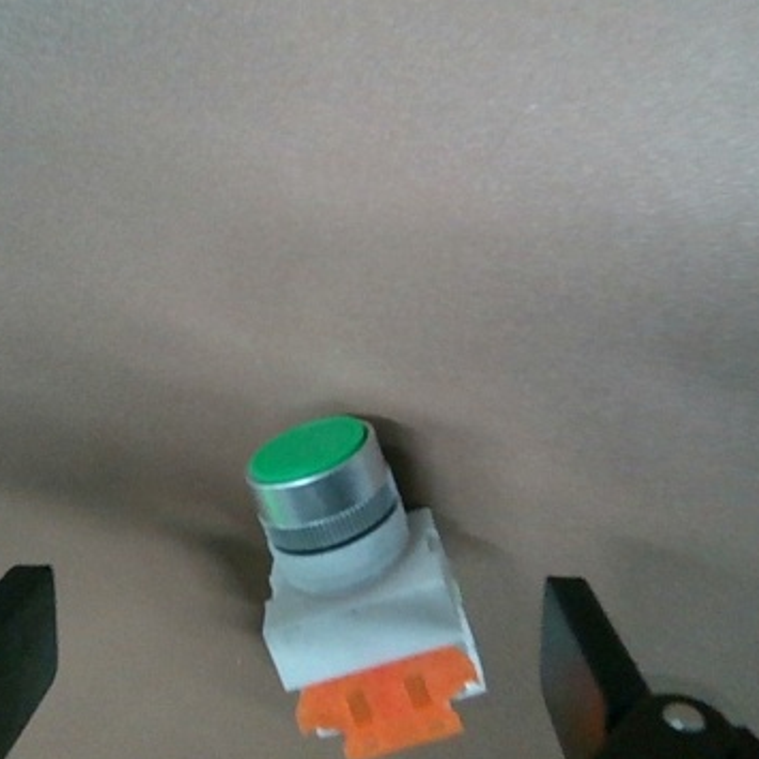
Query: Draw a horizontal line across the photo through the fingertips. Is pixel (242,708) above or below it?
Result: below
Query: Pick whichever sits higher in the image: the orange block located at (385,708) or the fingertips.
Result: the fingertips
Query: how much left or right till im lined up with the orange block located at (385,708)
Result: right 1.6 cm
